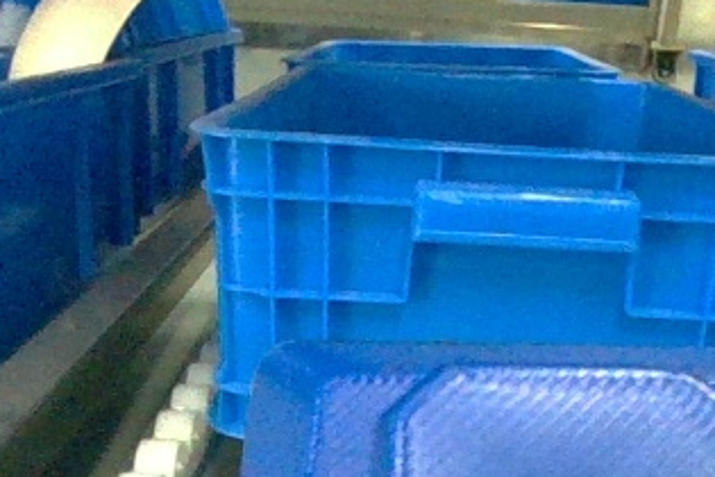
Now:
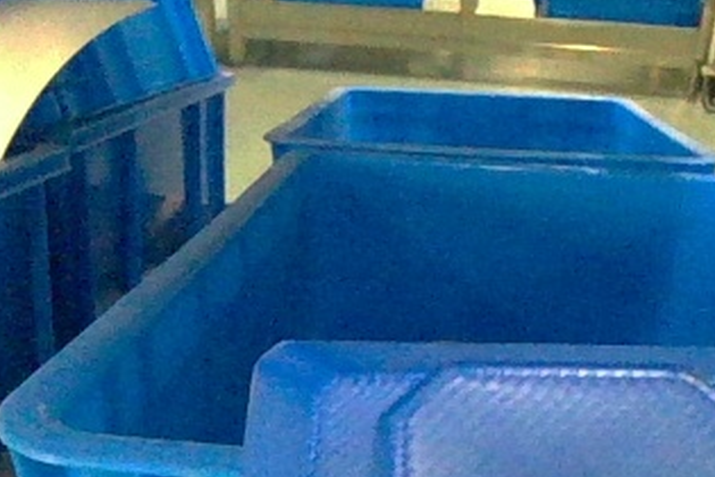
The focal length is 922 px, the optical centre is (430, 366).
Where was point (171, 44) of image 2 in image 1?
[196, 0]
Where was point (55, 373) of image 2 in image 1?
[210, 118]
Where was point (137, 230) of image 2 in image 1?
[175, 143]
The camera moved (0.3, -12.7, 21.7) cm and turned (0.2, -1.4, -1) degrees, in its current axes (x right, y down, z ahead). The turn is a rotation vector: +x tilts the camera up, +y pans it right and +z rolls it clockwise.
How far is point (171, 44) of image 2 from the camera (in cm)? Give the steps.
In image 1: (196, 0)
Lens distortion: small
With the camera's turn undone = (196, 0) rotated by (-0.2, 1.4, 1) degrees = (226, 2)
Disparity in x = 226 - 171 = 55 px
Pixels from centre = 226 - 430 = -204 px
Depth = (focal length · move right - pixels from centre · move ahead) / disparity = (922 · 0.3 - (-204) · 21.7) / 55 = (276.6 - (-4426.8)) / 55 = 4703.4 / 55 = 85.5 cm
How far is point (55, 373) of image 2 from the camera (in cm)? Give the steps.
In image 1: (210, 118)
Lens distortion: small
With the camera's turn undone = (210, 118) rotated by (-0.2, 1.4, 1) degrees = (238, 119)
Disparity in y = 119 - 373 = -254 px
Pixels from centre = 119 - 366 = -247 px
Depth = (focal length · move down - pixels from centre · move ahead) / disparity = (922 · (-12.7) - (-247) · 21.7) / (-254) = (-11709.4 - (-5359.9)) / (-254) = -6349.5 / (-254) = 25.0 cm
